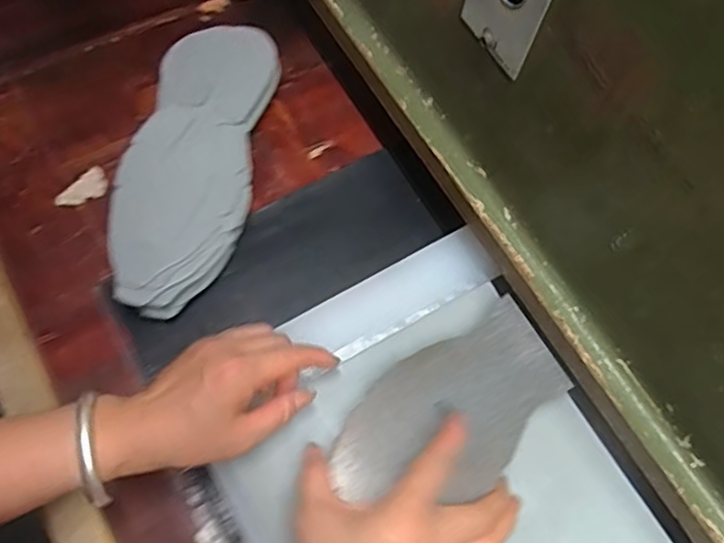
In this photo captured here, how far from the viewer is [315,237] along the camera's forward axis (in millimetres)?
522

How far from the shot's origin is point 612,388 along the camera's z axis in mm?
400

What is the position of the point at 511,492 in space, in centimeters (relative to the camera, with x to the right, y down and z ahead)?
(10.1, 15.0, 40.9)

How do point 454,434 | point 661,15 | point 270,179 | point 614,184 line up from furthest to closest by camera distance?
1. point 270,179
2. point 454,434
3. point 614,184
4. point 661,15

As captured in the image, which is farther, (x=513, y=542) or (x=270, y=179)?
(x=270, y=179)

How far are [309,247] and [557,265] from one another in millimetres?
205

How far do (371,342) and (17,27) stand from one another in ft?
1.626

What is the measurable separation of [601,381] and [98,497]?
1.078ft

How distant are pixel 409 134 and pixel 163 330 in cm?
25.3

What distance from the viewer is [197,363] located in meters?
0.382

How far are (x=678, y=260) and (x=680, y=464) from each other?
141 mm

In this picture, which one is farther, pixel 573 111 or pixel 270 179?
pixel 270 179

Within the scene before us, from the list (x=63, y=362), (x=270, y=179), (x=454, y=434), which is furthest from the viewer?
(x=270, y=179)

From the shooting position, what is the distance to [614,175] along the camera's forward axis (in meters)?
0.338

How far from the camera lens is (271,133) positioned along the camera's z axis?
1.863ft

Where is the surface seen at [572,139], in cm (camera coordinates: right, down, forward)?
(12.5, -7.8, 35.7)

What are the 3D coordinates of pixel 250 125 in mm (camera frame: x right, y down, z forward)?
(-100, -130, 539)

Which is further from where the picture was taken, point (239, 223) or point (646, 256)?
point (239, 223)

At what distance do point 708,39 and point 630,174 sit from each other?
0.084 meters

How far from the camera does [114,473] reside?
36.0 cm

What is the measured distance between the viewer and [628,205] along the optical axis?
0.340 metres

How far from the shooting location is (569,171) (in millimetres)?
374

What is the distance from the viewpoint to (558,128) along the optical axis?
1.190ft
